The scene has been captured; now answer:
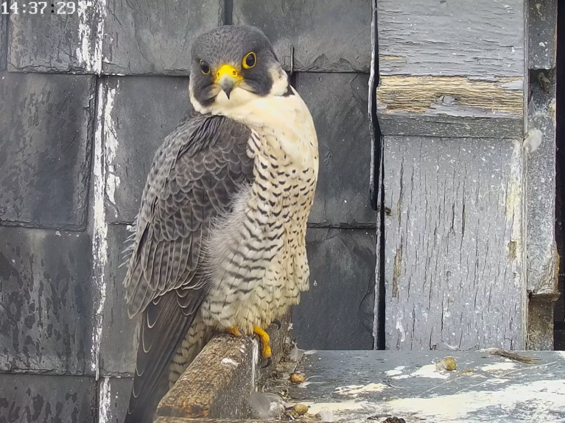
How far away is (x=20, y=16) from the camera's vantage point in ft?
10.2

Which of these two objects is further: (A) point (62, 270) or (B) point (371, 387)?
(A) point (62, 270)

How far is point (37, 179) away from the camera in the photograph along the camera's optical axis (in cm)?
317

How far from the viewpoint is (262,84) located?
251 cm

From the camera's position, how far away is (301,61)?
3087 millimetres

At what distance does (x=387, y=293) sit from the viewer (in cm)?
272

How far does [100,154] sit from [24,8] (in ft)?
2.08

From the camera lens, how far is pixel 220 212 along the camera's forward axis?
2.40 meters

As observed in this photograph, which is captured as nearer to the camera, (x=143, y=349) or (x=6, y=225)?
(x=143, y=349)

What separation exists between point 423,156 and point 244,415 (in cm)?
114

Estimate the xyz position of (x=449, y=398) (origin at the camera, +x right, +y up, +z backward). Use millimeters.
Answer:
(420, -470, -2065)

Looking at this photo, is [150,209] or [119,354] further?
[119,354]

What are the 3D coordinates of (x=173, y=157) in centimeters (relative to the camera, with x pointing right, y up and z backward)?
(-33, 16, -244)

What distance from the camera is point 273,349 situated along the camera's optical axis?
243 cm

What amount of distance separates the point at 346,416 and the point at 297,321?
1.31 metres

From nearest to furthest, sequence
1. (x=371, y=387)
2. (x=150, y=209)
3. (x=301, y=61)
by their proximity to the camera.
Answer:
(x=371, y=387)
(x=150, y=209)
(x=301, y=61)

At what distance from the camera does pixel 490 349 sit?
2.46 m

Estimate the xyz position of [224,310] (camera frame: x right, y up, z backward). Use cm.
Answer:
(-18, -30, -245)

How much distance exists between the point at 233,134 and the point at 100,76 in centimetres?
99

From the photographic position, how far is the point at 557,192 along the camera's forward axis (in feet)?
10.8

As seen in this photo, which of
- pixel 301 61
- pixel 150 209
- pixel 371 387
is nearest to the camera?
pixel 371 387

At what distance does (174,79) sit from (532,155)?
1352mm

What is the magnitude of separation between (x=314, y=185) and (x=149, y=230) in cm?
54
